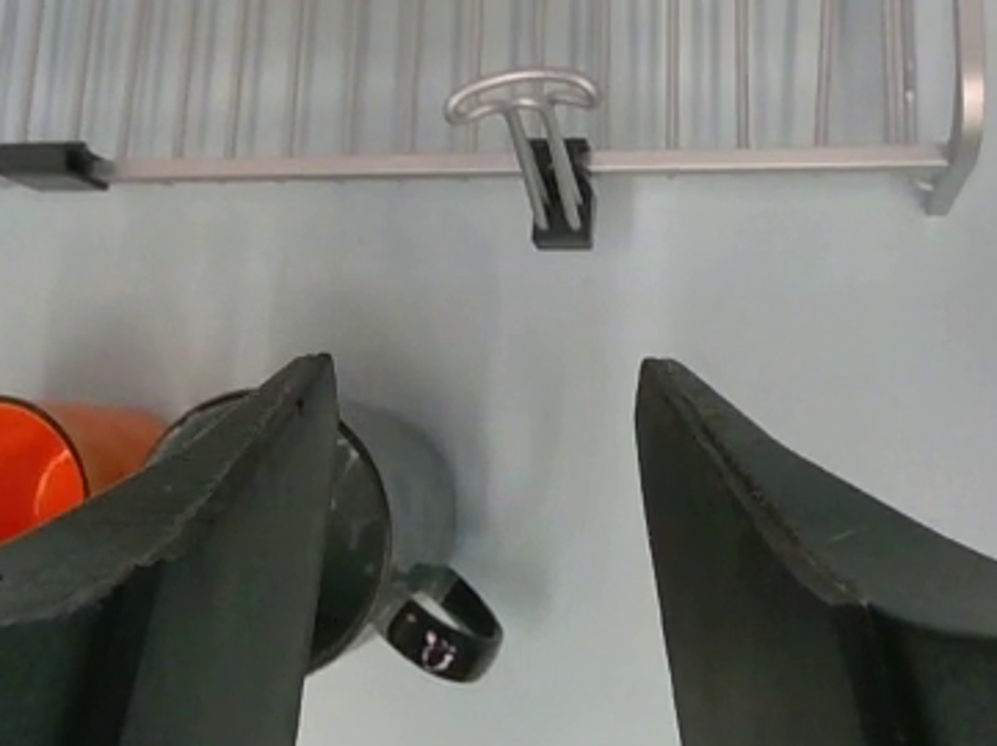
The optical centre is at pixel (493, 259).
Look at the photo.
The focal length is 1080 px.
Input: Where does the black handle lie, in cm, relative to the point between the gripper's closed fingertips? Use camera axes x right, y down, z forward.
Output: (-1.3, 9.6, 17.8)
